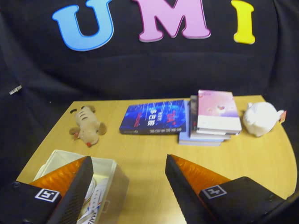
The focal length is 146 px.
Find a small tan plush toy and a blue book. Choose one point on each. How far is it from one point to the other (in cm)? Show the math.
Small tan plush toy: at (87, 126), depth: about 60.2 cm
Blue book: at (153, 117), depth: about 58.0 cm
Offset across the image: about 28.3 cm
Depth offset = 60.2 - 58.0 = 2.2 cm
Straight-line distance = sqrt(offset across the image^2 + depth offset^2) = sqrt(28.3^2 + 2.2^2) = 28.4 cm
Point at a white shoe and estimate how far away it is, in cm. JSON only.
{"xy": [93, 207], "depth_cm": 32.1}
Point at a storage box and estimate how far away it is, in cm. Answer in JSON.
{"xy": [114, 185], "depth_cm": 28.4}
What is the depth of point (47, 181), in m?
0.085
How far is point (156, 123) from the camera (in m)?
0.540
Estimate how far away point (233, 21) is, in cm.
48.3
